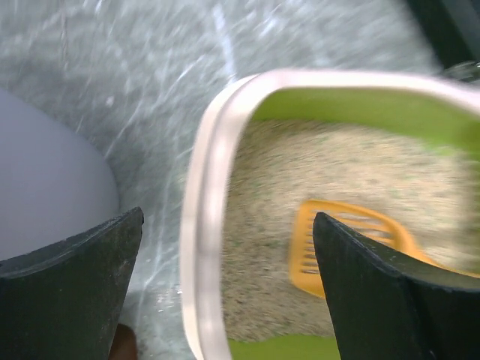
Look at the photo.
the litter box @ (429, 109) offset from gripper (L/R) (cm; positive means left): -17.4
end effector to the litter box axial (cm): 13.6
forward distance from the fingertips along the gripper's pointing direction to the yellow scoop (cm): 7.6
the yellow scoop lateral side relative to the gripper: right
